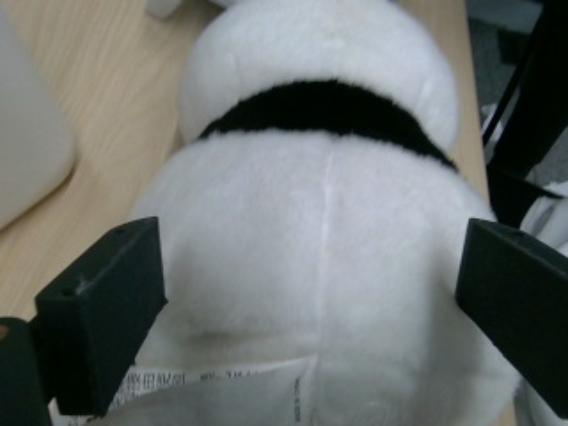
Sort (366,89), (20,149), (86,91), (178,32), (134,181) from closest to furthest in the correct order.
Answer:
(366,89) < (20,149) < (134,181) < (86,91) < (178,32)

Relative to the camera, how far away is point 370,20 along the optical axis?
0.169 m

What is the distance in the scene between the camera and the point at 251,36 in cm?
16.2

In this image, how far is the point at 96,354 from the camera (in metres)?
0.066

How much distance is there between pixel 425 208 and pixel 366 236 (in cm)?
2.1

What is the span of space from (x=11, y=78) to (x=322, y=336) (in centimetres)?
17.9

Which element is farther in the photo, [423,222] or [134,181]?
[134,181]

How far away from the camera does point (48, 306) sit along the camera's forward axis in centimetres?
6.2

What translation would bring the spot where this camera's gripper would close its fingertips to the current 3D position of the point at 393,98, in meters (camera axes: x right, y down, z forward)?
(0.035, -0.052, 0.038)

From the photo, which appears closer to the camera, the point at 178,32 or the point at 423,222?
the point at 423,222

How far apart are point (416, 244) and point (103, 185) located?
0.207 metres

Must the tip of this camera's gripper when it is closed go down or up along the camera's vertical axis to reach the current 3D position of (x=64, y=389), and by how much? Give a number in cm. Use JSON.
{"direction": "down", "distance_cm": 2.3}

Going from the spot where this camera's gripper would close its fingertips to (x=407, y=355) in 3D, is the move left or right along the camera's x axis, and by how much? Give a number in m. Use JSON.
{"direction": "right", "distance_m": 0.023}

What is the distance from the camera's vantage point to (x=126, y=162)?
9.92 inches

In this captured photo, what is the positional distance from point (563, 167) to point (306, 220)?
1255 mm

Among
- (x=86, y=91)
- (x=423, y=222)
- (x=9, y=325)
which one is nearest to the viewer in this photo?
(x=9, y=325)

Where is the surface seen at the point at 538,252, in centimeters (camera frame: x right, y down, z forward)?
(5.0, 0.8, 7.6)

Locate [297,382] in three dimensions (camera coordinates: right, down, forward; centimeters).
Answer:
(0.3, 4.1, 9.4)

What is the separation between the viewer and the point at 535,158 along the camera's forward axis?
49.7 cm

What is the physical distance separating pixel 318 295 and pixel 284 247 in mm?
14

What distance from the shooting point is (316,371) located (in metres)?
0.094

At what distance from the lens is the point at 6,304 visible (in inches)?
8.06

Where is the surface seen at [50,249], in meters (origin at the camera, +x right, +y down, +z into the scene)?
(-0.136, 0.021, 0.221)

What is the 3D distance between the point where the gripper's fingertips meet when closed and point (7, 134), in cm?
16.5

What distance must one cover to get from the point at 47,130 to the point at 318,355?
0.194 metres

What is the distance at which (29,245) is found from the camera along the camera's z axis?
0.724 ft
